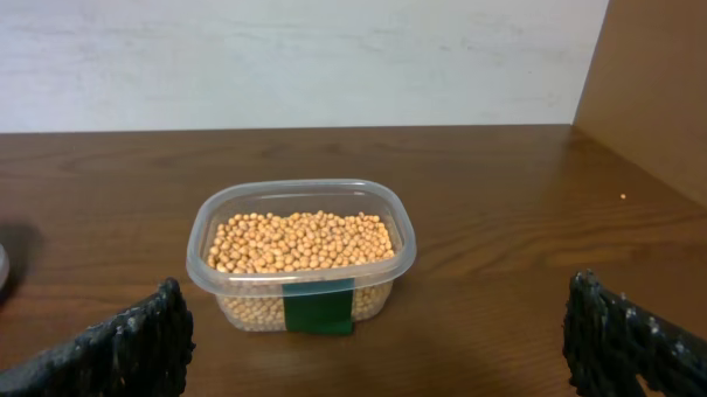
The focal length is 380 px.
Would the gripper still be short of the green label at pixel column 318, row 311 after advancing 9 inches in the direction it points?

No

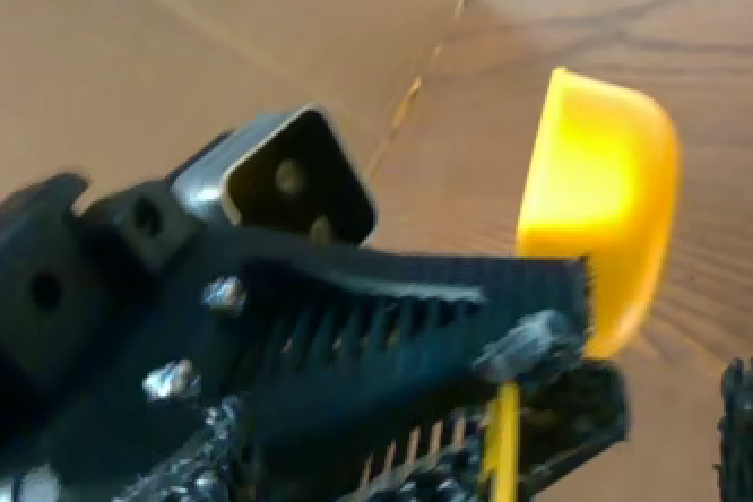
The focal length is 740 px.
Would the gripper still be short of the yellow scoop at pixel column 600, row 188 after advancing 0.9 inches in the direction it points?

Yes

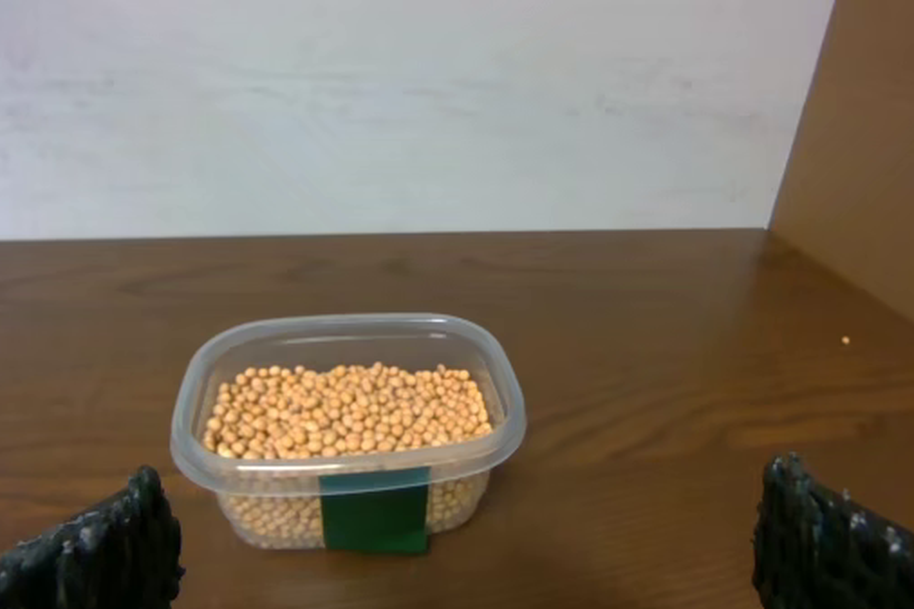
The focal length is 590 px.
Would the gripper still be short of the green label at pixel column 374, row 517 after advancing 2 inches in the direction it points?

Yes

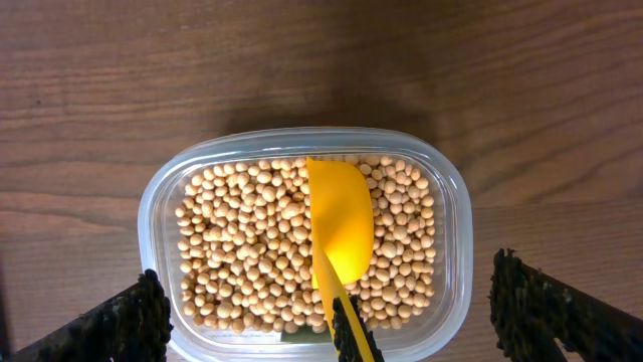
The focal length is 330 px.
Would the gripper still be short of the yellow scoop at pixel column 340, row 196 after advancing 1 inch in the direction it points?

Yes

